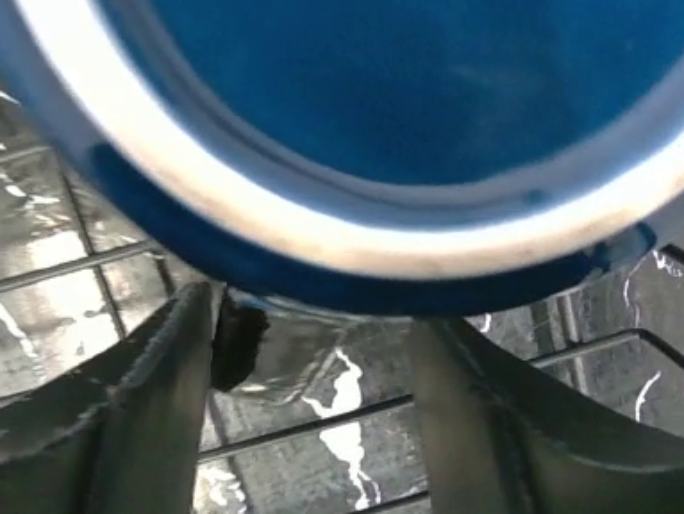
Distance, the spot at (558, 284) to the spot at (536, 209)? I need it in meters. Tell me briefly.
About 0.008 m, straight-line.
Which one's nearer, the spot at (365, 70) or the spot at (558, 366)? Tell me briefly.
I'd say the spot at (365, 70).
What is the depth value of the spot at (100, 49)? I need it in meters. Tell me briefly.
That's 0.052 m.
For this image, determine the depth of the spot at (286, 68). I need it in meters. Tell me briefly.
About 0.058 m from the camera.
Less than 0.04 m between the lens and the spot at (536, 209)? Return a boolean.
False
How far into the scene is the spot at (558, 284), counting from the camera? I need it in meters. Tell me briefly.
Maybe 0.065 m.
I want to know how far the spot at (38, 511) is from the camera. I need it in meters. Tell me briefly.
That's 0.060 m.
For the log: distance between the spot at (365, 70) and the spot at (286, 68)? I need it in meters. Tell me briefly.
0.007 m
